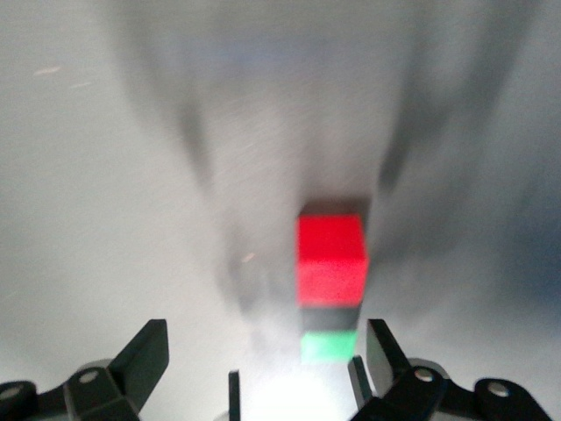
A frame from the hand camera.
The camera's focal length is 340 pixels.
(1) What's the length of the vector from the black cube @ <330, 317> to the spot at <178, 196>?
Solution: ~5.7 inches
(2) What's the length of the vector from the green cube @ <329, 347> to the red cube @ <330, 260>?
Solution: ~5.3 inches
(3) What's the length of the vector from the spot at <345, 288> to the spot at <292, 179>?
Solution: ~2.5 inches
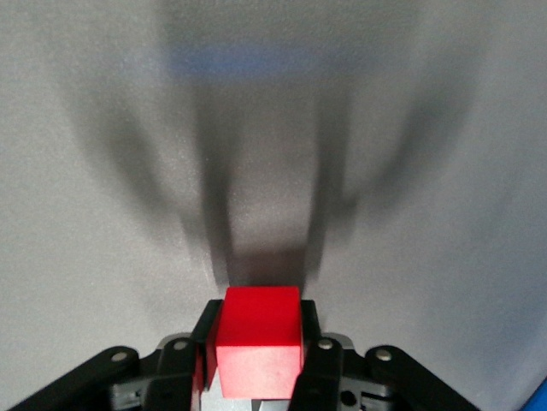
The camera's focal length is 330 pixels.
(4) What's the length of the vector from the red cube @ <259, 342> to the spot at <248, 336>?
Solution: ~0.2 inches
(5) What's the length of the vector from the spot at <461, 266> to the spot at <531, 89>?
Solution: ~3.8 inches
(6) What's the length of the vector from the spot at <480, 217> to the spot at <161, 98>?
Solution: ~6.1 inches
